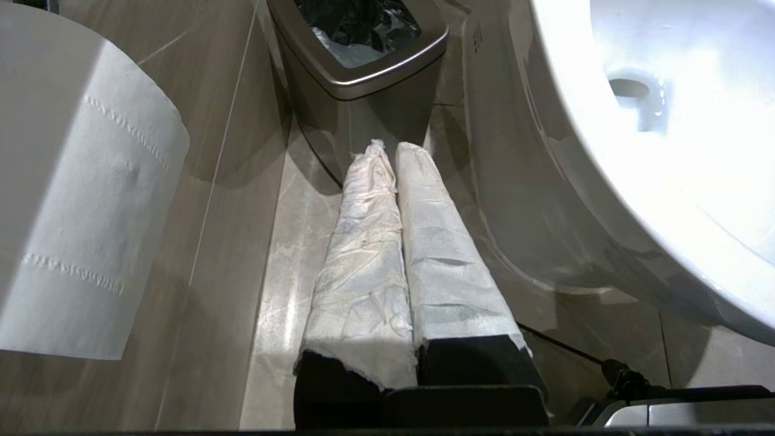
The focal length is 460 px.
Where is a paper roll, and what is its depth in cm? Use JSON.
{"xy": [20, 181], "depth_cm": 12.6}
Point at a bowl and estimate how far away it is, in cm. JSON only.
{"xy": [559, 66], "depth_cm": 37.1}
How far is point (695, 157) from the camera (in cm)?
49.0
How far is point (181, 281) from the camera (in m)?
0.425
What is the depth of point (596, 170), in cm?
33.4
